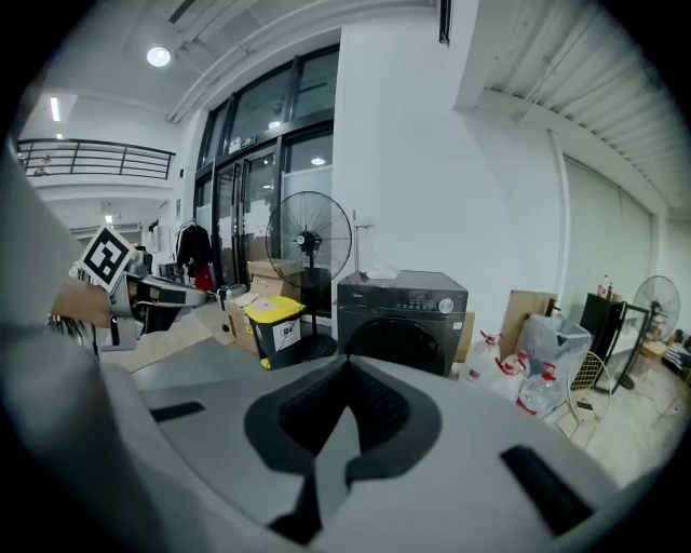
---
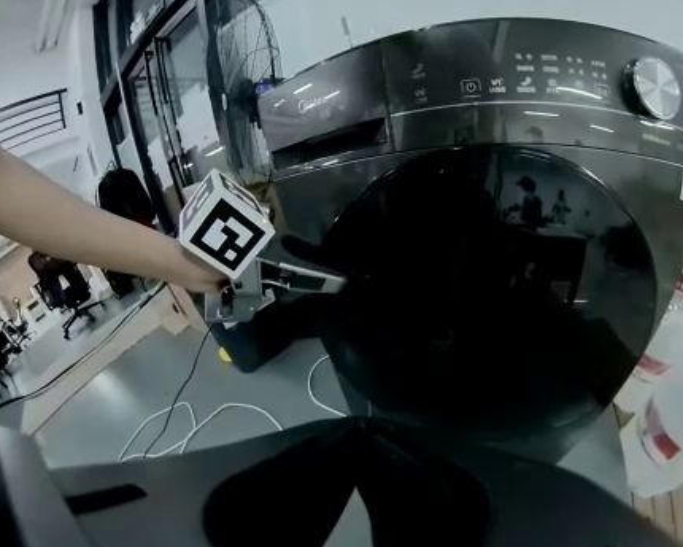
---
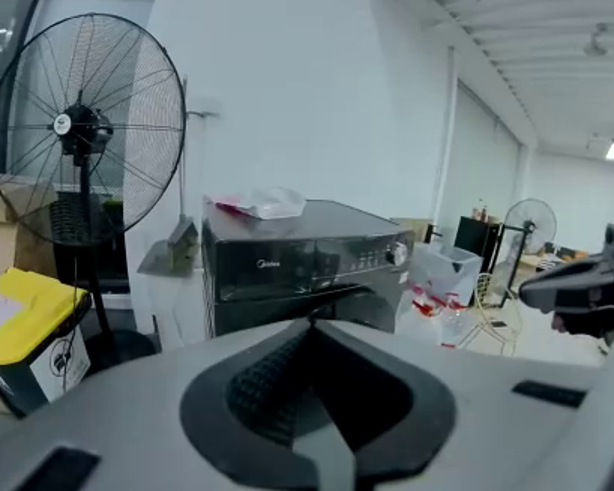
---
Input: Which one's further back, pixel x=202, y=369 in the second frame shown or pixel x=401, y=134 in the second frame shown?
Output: Pixel x=202, y=369 in the second frame shown.
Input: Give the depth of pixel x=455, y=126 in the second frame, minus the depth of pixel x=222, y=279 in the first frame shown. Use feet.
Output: -8.1 feet.
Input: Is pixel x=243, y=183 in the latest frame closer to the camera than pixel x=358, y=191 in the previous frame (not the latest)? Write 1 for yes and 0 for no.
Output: 0
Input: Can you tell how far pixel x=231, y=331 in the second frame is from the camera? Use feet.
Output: 2.9 feet.
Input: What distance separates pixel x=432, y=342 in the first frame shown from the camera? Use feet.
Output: 2.2 feet.
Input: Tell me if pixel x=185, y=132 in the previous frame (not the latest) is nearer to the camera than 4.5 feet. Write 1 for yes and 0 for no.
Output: 0
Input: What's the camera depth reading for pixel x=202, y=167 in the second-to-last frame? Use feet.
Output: 6.5 feet.
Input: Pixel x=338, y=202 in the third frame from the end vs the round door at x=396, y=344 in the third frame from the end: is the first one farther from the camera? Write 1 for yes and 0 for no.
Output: 1
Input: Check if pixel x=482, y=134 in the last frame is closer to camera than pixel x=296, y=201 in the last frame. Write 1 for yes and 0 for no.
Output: 0
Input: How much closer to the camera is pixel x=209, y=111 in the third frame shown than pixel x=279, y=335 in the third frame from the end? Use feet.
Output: 0.7 feet.
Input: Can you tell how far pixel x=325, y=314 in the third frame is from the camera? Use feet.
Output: 1.8 feet.
